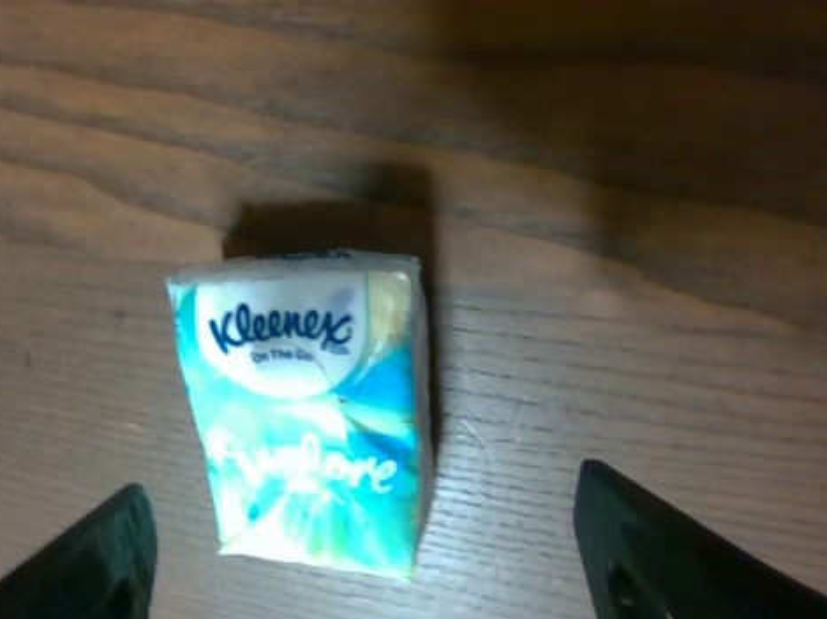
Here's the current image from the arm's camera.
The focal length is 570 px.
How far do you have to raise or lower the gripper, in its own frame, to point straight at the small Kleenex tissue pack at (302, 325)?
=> 0.9 in up
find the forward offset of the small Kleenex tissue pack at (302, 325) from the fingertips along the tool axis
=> 1.2 in
